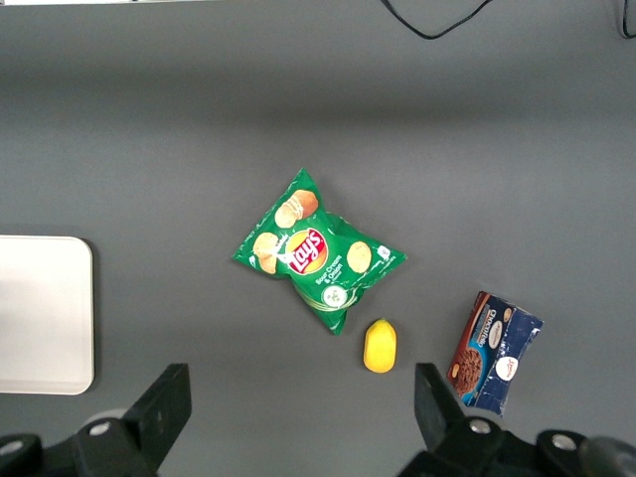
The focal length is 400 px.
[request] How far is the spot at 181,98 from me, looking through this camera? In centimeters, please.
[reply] approximately 57.4 cm
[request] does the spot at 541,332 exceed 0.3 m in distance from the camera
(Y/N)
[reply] Y
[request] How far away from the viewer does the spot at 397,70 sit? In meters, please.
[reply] approximately 0.577 m
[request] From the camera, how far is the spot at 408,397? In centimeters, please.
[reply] approximately 64.5 cm
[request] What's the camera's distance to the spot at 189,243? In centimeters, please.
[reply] approximately 59.0 cm
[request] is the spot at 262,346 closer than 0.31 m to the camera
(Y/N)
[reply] N
